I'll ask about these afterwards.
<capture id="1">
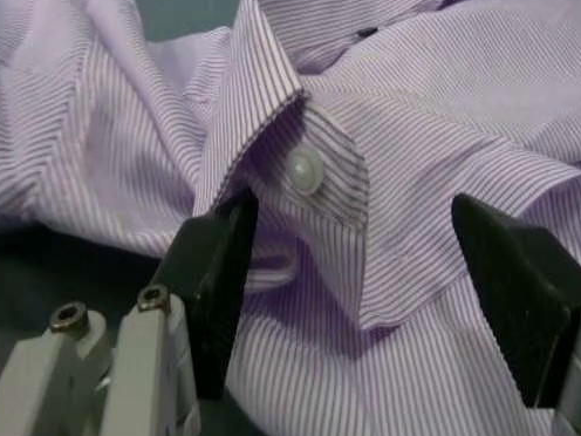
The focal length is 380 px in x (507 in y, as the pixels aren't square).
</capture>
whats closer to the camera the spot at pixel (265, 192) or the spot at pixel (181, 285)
The spot at pixel (181, 285).

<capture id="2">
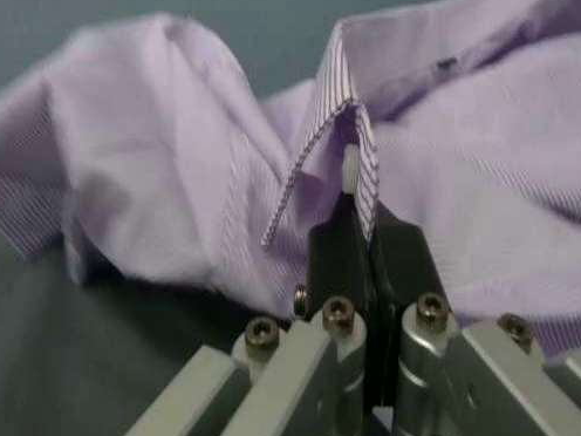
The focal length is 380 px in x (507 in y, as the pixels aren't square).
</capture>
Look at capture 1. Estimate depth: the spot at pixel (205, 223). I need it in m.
0.121 m.

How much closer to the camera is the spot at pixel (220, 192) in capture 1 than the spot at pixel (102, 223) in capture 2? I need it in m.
0.047 m.

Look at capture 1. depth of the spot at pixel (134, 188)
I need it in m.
0.181 m.

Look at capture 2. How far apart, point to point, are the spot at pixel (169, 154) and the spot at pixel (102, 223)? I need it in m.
0.038 m.

